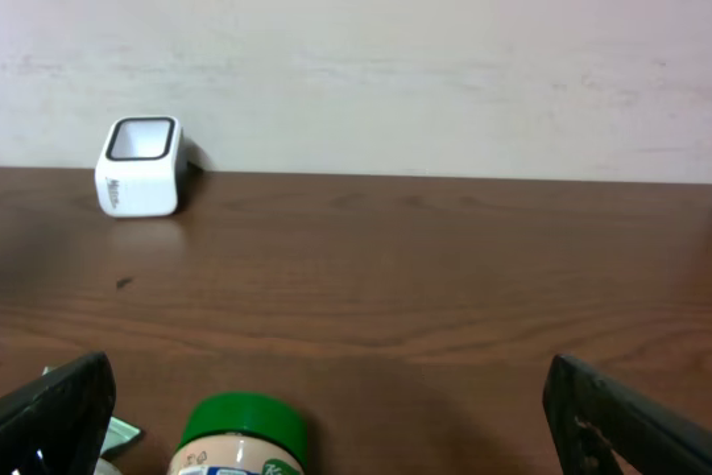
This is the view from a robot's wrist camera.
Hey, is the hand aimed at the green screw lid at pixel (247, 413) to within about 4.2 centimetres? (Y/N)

N.

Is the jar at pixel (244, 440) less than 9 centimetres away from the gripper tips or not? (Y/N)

N.

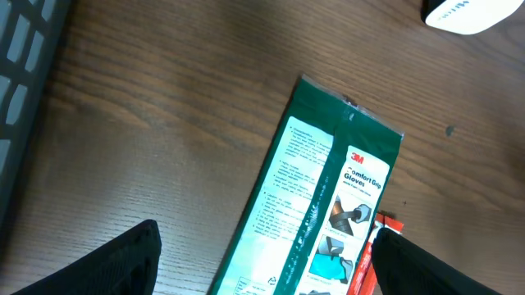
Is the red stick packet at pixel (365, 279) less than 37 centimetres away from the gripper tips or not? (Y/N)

Y.

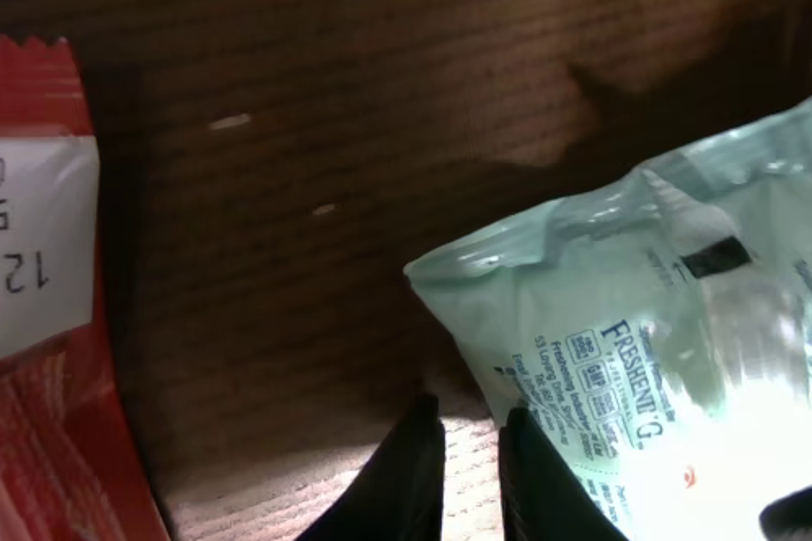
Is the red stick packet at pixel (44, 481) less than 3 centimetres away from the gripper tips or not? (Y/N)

N.

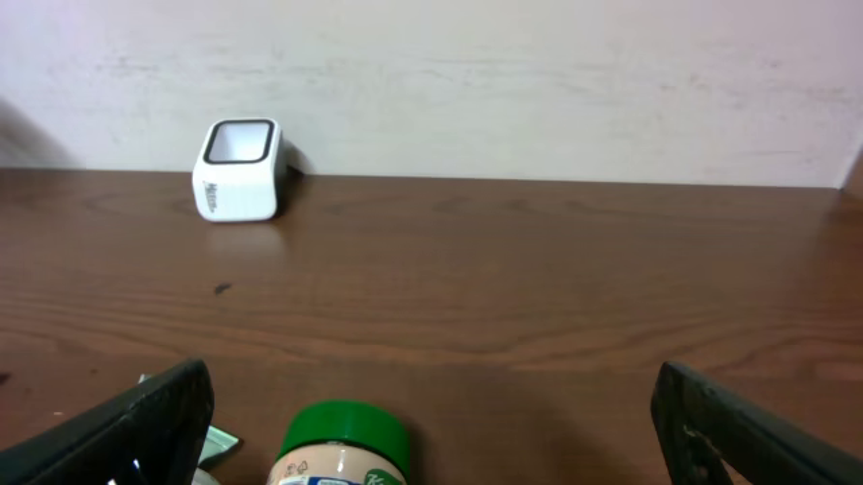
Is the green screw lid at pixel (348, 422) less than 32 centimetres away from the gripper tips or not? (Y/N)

Y.

